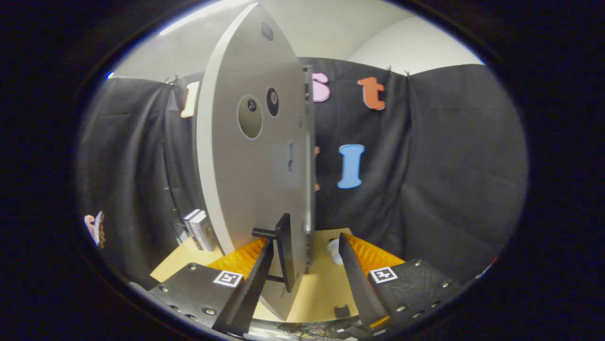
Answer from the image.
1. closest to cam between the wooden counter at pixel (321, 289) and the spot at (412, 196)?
Should be the wooden counter at pixel (321, 289).
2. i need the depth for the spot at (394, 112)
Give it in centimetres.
The depth is 78.5 cm.
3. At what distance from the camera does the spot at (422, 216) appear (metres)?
Depth: 0.745 m.
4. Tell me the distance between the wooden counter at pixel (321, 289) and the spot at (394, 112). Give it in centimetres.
Best guess: 116.8 cm.
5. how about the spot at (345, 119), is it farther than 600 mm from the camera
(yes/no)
Yes
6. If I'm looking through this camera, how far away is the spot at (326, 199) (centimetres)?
The spot at (326, 199) sits about 95.2 cm away.
